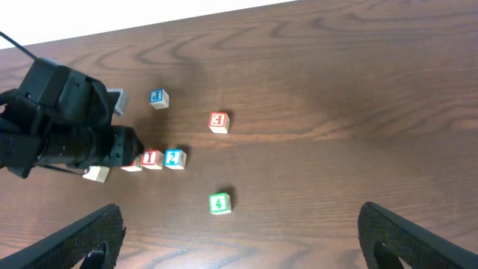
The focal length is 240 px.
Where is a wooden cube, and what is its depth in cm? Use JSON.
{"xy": [153, 156], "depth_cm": 45.3}
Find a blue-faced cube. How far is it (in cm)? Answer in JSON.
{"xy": [175, 155], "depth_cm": 44.5}
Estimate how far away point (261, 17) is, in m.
0.569
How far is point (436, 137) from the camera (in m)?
0.403
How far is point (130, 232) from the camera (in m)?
0.441
